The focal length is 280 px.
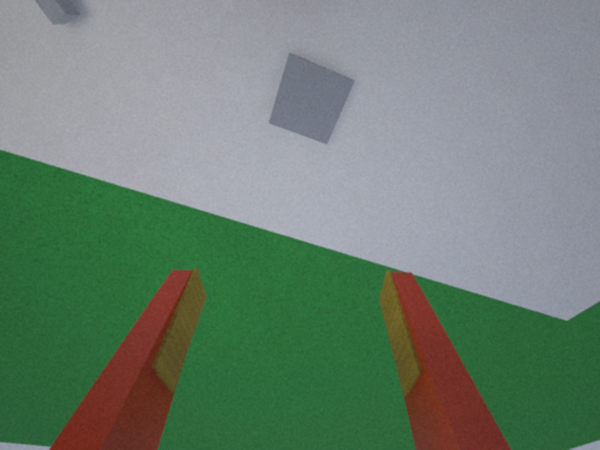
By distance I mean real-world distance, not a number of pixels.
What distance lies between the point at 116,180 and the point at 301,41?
0.289m

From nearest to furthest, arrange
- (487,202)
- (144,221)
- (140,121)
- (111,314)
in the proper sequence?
(140,121), (487,202), (144,221), (111,314)

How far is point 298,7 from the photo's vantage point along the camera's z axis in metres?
0.259

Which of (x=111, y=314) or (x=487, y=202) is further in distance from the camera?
(x=111, y=314)

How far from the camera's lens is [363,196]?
38.5cm

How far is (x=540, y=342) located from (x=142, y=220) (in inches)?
98.53

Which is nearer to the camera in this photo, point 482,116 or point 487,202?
point 482,116

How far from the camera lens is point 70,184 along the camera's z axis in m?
1.090

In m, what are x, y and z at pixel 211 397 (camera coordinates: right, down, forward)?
(-0.745, 1.454, 2.318)

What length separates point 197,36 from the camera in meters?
0.272

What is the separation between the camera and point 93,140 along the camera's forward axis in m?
0.333

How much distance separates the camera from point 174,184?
371 mm

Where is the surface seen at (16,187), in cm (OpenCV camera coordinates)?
(-112.9, -14.7, 109.8)

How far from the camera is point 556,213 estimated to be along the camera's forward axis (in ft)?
1.330

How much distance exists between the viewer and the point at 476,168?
0.361 metres

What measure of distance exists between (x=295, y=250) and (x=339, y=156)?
3.255 ft

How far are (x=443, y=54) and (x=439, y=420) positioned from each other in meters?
0.333
